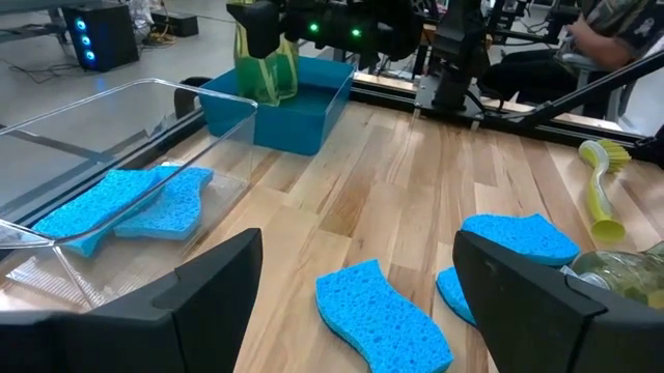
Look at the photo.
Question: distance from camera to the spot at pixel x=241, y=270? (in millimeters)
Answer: Somewhere near 84 mm.

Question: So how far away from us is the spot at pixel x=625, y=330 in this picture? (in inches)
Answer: Roughly 2.1 in.

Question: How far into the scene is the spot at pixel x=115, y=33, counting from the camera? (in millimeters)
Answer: 2939 mm.

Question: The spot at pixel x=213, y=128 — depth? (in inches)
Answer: Depth: 19.1 in.

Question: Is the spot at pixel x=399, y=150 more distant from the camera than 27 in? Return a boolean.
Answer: False

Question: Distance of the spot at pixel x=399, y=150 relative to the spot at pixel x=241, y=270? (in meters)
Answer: Looks like 0.465 m.

